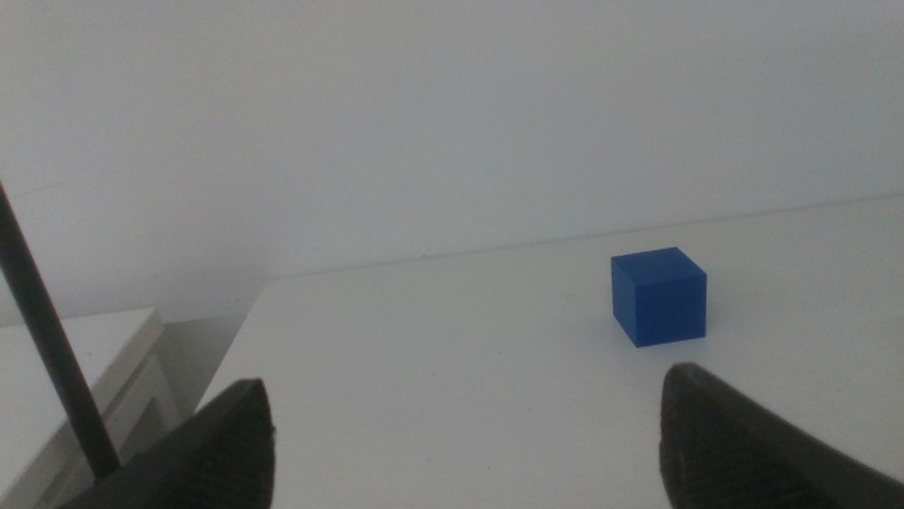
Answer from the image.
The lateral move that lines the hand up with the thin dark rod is 24.6 cm left.
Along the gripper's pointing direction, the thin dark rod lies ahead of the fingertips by 23.5 cm.
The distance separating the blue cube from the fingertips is 33.4 cm.
